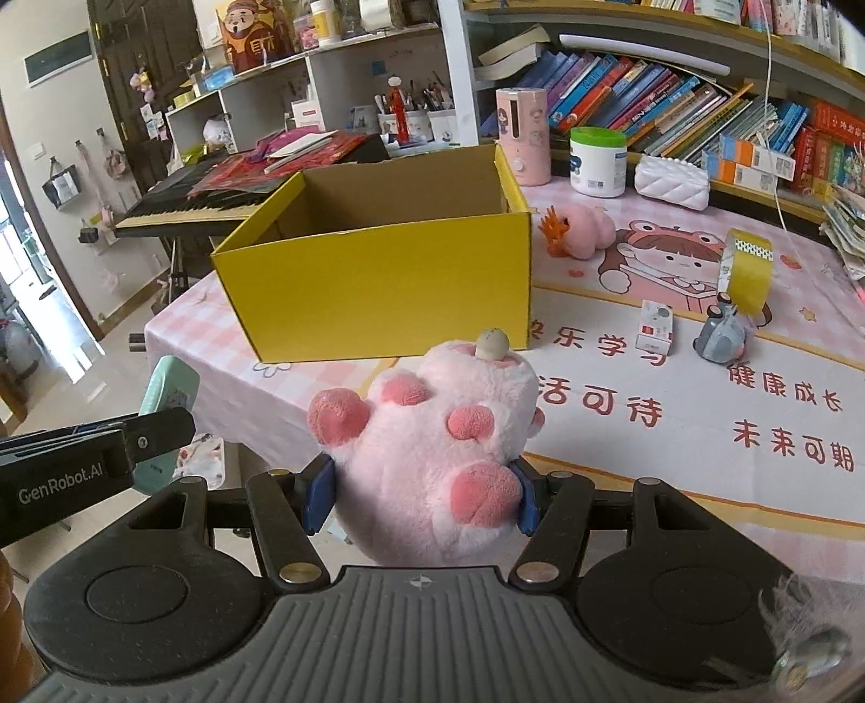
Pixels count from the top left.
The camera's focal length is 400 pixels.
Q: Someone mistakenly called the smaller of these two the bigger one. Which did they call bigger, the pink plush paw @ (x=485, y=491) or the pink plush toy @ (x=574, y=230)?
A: The pink plush paw
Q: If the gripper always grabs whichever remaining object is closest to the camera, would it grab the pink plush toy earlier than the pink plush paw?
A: No
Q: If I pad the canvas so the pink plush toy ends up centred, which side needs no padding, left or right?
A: Left
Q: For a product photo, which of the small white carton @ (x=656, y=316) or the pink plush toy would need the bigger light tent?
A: The pink plush toy
